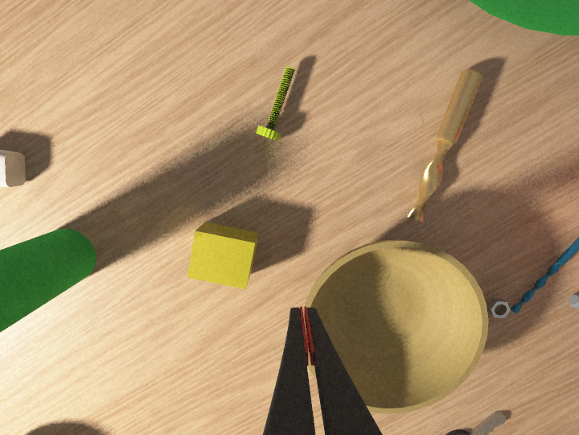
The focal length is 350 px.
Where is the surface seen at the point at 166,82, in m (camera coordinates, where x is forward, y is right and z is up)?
(0.179, -0.062, 0.068)

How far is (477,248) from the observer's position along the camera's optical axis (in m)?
0.195

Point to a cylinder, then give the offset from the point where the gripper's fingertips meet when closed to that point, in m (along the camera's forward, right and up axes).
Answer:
(41, 271), offset (0.004, -0.115, 0.016)

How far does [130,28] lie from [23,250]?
0.115m

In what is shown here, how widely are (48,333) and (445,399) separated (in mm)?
238

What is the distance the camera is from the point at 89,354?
209mm

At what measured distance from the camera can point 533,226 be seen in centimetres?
19.3

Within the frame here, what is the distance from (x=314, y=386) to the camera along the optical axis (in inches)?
8.36

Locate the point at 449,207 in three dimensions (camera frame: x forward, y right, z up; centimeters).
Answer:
(19.1, 8.6, 0.5)

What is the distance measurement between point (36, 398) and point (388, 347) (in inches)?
8.39

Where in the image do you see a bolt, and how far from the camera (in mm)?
[277,106], 173 mm

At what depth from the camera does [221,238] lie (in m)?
0.173

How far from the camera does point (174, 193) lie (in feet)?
0.623

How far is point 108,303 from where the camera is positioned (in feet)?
0.664

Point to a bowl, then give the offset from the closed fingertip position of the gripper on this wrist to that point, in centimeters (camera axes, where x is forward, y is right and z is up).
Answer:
[401,322], offset (4.8, 5.7, -1.9)

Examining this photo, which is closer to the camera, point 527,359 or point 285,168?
point 285,168

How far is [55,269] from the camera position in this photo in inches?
6.44

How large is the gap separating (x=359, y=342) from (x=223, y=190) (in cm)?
11.4

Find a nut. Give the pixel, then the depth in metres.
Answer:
(501, 311), 0.200 metres

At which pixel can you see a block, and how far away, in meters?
(223,254), 0.175 meters

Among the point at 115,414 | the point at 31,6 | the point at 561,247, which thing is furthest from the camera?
the point at 115,414

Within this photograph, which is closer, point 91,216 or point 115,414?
point 91,216
